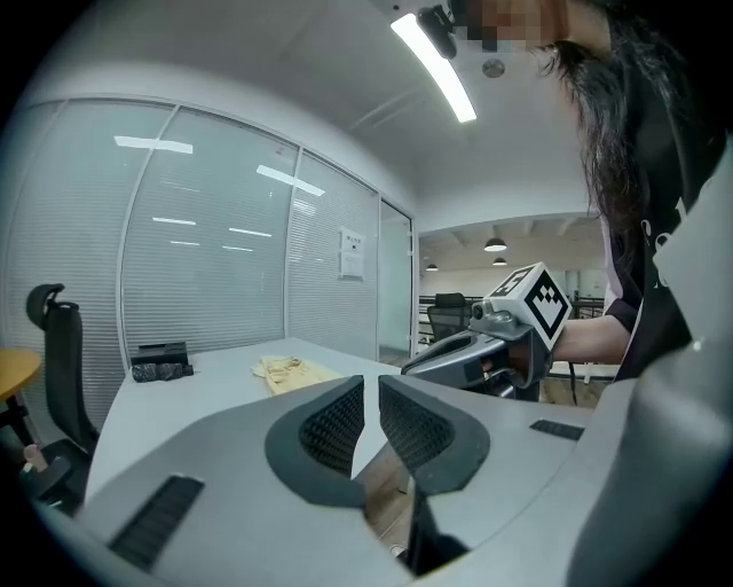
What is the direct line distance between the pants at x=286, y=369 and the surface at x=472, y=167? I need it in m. 3.33
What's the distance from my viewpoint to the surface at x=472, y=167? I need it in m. 2.10
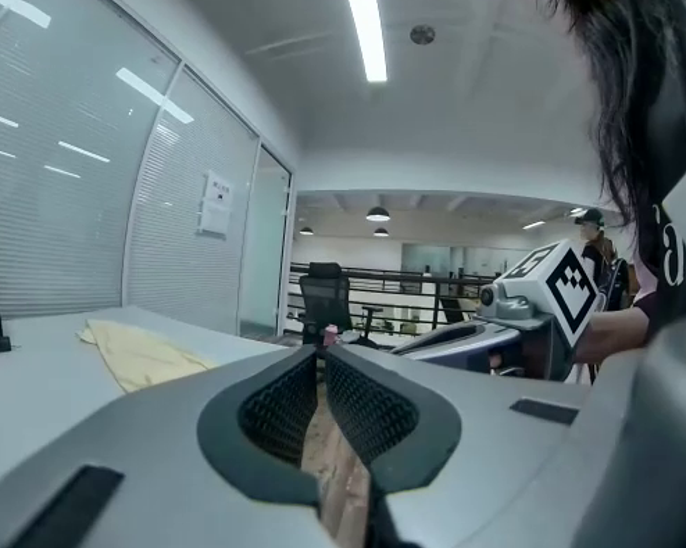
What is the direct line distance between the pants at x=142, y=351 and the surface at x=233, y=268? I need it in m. 1.40
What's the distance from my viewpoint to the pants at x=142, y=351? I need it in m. 0.44
